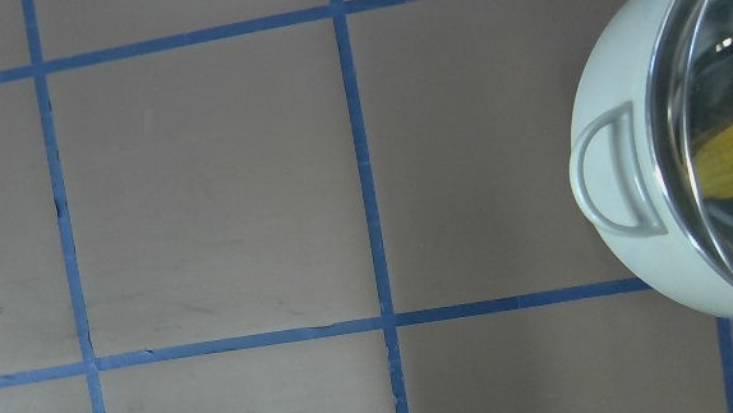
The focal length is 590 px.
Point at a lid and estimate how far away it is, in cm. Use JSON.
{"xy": [691, 69], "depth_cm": 30.6}
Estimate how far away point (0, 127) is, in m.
0.468
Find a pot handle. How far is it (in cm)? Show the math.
Pixel: (618, 118)
Edge pixels: (594, 119), (626, 236)
Size in the image = √((626 - 594)² + (236 - 119)²) = 121 px
Physical size ≈ 6.5 cm
Depth = focal length × physical size / size in the image = 590 × 6.5 / 121 = 31.7 cm
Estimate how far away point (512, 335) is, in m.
0.441
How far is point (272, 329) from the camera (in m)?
0.456
